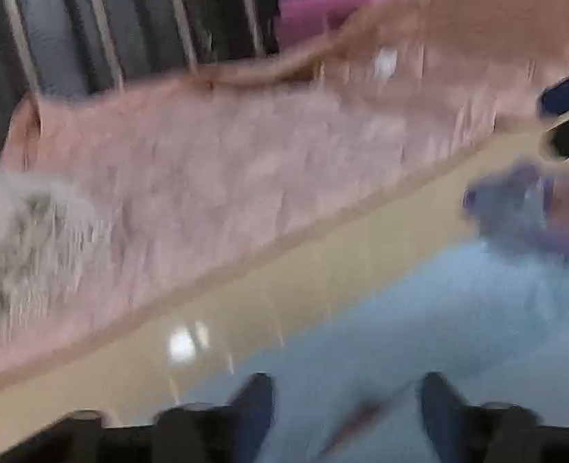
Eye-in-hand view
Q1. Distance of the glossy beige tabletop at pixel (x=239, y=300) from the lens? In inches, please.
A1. I'd estimate 12.6 in.

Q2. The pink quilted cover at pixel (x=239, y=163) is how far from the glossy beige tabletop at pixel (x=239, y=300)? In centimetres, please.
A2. roughly 21.8 cm

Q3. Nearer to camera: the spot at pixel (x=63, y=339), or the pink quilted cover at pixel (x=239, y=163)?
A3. Looks like the spot at pixel (x=63, y=339).

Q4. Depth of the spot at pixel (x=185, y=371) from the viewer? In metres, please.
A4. I'd estimate 0.274 m.

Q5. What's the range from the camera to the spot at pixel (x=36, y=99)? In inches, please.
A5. Looks like 26.4 in.

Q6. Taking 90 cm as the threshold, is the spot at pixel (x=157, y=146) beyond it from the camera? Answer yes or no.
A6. no

